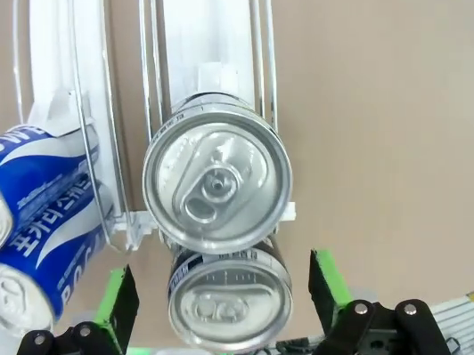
Operator: Quick check: the dark can wider than 3 centimeters?
Robot: Yes
Operator: How far into the scene is the dark can, counting from the camera in centimetres? Leave out the unit.
Robot: 12.6
Operator: How far is the dark can @ (229,306) to the dispenser @ (199,35) in centimetres? Leave out the unit.
Robot: 19.1
Operator: What's the distance from my viewpoint to the dispenser in centimetres? Leave out the unit.
Robot: 22.8
